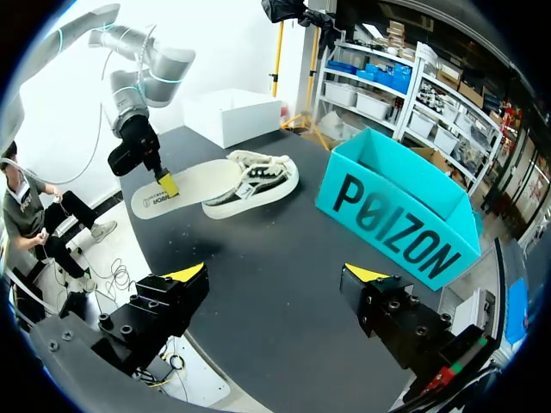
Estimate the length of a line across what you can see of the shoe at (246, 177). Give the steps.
Actual span ≈ 13.9 cm
Edge pixels: (237, 151), (256, 206)
Span in the image = √((256 - 237)² + (206 - 151)²) = 58 px
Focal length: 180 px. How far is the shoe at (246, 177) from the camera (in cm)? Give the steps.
Depth = focal length · actual span / span in the image = 180 · 13.9 / 58 = 43.1 cm
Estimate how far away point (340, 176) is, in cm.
34.8
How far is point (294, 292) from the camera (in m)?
0.29
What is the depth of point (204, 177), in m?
0.33
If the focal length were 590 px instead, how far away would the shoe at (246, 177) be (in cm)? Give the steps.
Depth = focal length · actual span / span in the image = 590 · 13.9 / 58 = 141.4 cm
